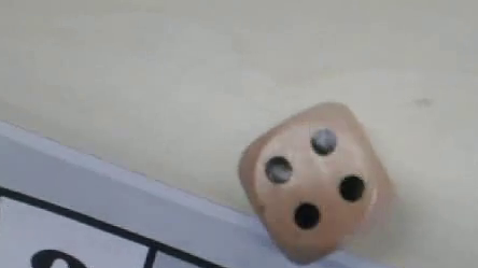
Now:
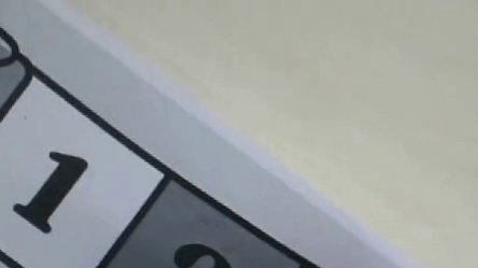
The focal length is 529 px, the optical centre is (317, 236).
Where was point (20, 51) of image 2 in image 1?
out of view
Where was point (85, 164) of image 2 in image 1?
out of view
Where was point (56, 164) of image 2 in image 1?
out of view
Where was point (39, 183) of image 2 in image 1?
out of view
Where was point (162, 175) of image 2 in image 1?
out of view
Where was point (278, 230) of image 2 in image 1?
out of view
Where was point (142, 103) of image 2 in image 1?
out of view
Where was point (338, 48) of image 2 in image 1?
out of view
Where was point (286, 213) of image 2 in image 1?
out of view
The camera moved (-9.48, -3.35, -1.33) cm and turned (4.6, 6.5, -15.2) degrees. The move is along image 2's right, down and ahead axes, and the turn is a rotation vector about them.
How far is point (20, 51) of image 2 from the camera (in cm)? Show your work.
Same point in image 1: out of view, so can't triangulate
Depth: about 14.9 cm
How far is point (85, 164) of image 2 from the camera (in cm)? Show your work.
Same point in image 1: out of view, so can't triangulate
Depth: about 15.0 cm
